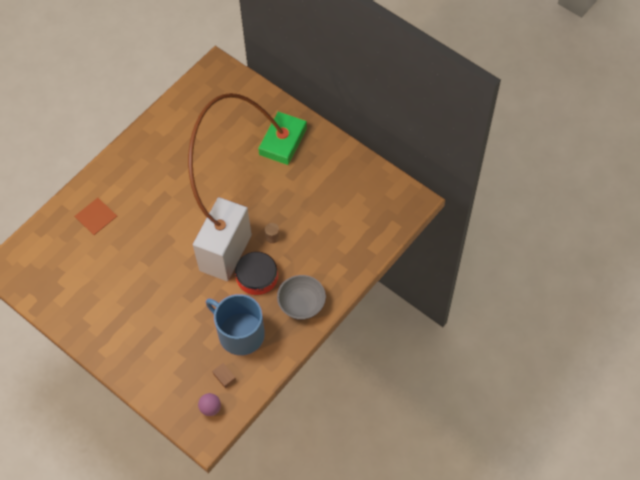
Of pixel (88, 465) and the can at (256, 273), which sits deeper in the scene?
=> pixel (88, 465)
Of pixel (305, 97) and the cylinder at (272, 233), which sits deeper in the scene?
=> pixel (305, 97)
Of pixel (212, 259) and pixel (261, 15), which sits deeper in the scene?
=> pixel (261, 15)
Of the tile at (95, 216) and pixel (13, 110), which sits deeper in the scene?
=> pixel (13, 110)
